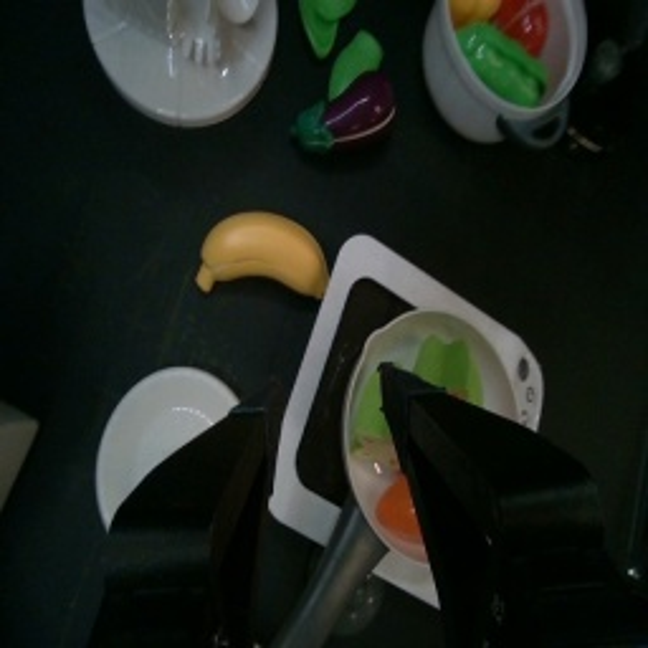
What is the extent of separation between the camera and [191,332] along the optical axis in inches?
10.83

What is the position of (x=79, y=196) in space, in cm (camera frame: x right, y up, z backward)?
(-16.8, 6.7, -26.9)

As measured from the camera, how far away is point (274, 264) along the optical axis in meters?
0.27

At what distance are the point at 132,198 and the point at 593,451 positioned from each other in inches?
15.14

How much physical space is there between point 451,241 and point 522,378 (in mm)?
93

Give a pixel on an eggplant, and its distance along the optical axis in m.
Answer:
(353, 115), 0.278 m

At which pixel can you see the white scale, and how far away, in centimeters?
(353, 317), 26.5 centimeters

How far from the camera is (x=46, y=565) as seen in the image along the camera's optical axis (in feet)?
0.82

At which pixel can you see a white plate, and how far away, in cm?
(178, 51), 27.6 cm

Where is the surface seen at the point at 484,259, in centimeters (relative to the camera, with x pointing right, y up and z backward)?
(12.7, 4.0, -31.6)

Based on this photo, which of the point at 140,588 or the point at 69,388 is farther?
the point at 69,388

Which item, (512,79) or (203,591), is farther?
(512,79)

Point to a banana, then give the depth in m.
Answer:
(264, 246), 0.261 m

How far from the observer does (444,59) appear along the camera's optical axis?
0.28m

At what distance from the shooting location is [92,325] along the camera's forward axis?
10.43 inches

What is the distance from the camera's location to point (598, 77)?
318mm

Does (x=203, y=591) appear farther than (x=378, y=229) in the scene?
No

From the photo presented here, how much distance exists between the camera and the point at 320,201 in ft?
0.97

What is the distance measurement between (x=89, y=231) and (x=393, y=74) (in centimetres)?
24.2

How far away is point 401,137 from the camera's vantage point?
311 mm

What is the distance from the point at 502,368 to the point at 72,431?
11.05 inches
